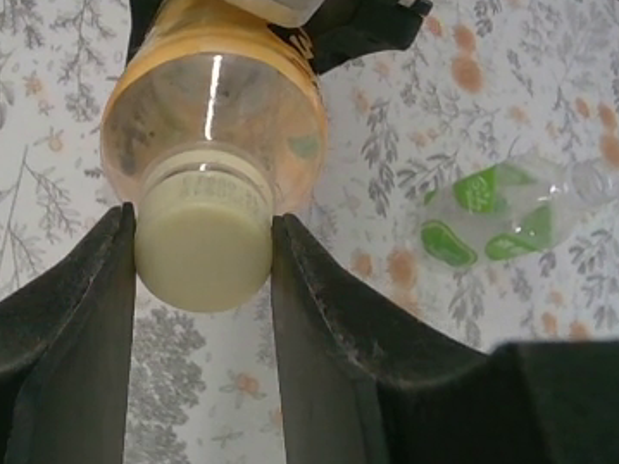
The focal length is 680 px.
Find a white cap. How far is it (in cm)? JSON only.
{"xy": [204, 211], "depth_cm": 13.8}
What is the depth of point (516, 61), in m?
0.690
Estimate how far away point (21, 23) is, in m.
0.461
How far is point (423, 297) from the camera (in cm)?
53.2
